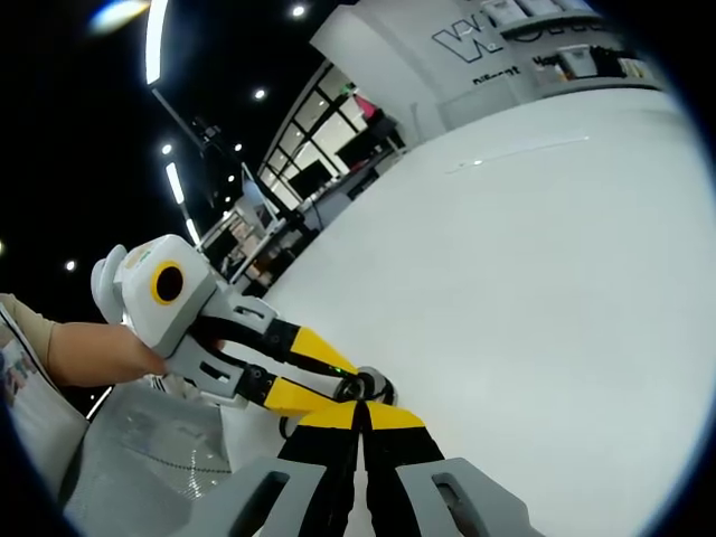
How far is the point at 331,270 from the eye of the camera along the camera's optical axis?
16.32 inches

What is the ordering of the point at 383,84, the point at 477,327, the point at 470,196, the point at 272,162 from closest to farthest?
the point at 477,327 < the point at 470,196 < the point at 383,84 < the point at 272,162

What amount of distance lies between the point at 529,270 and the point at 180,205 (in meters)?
4.029

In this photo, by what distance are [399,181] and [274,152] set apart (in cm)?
451.2

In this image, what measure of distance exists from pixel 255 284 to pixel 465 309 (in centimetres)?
354.5

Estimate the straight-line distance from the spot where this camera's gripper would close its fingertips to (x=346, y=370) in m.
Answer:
0.028

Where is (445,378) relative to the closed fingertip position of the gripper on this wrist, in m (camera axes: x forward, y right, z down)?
(0.005, 0.048, -0.004)

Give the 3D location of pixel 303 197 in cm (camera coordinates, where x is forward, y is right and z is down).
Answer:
(236.9, -61.3, -93.7)

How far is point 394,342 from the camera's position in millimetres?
184

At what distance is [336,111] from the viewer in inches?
108.83

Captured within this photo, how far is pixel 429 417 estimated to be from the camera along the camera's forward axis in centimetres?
11.7

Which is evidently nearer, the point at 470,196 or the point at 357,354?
the point at 357,354

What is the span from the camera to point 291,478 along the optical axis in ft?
0.148

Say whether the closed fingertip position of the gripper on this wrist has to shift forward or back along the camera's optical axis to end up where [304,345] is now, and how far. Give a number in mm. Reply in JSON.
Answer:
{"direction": "forward", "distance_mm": 31}

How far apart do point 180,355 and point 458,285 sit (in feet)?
0.718

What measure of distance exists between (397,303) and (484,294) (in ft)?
0.279

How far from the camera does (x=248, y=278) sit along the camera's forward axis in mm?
3283

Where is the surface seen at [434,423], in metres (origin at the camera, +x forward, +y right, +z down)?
(0.112, 0.042, 0.078)

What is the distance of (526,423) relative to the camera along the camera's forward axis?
3.06 inches

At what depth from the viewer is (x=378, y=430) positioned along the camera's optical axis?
7.5 centimetres

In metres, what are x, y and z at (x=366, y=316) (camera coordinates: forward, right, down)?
(0.239, 0.006, 0.032)

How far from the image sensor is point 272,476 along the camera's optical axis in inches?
1.81

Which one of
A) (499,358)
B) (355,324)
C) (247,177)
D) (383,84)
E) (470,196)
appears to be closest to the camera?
(499,358)

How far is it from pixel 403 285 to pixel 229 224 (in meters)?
4.989

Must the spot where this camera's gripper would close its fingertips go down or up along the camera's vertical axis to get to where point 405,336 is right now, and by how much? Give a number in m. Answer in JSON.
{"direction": "up", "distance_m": 0.021}

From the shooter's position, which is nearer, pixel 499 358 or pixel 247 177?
pixel 499 358
